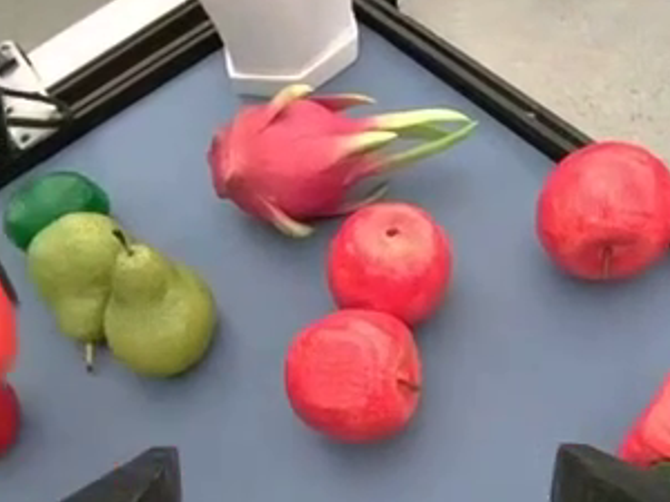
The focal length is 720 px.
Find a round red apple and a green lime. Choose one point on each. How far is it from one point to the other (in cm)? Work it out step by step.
Round red apple: pixel (608, 210), depth ~ 41.5 cm
Green lime: pixel (61, 192), depth ~ 57.1 cm
Offset across the image ~ 36.8 cm
Depth offset = 57.1 - 41.5 = 15.6 cm
Total distance = sqrt(offset across the image**2 + depth offset**2) = sqrt(36.8**2 + 15.6**2) = 40.0 cm
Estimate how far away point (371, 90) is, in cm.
61.4
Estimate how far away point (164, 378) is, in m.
0.519
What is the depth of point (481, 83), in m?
0.567
